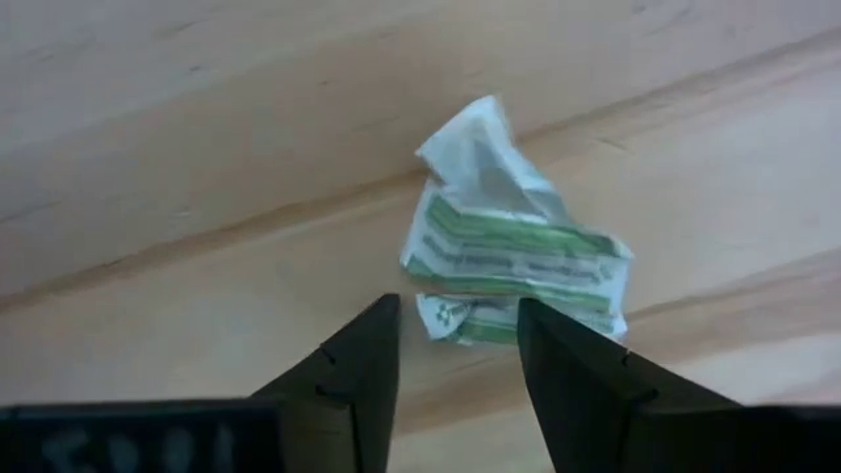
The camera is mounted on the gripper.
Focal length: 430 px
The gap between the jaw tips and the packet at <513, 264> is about 19 mm.
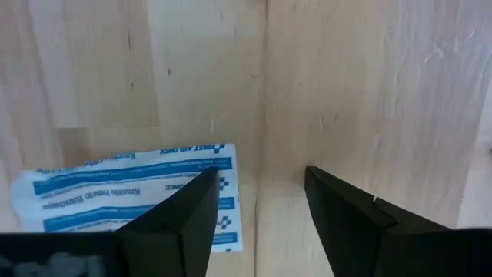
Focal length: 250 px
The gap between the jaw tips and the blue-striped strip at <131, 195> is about 61 mm.
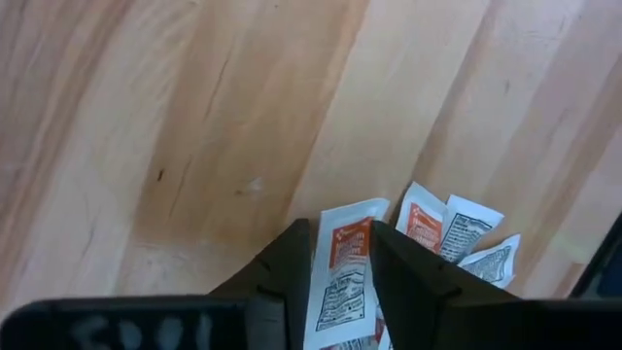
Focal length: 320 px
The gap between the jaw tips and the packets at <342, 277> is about 23 mm.
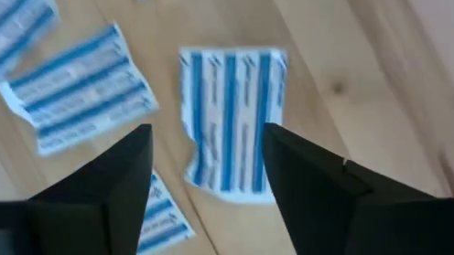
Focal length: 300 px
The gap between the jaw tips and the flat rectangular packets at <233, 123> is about 61 mm.
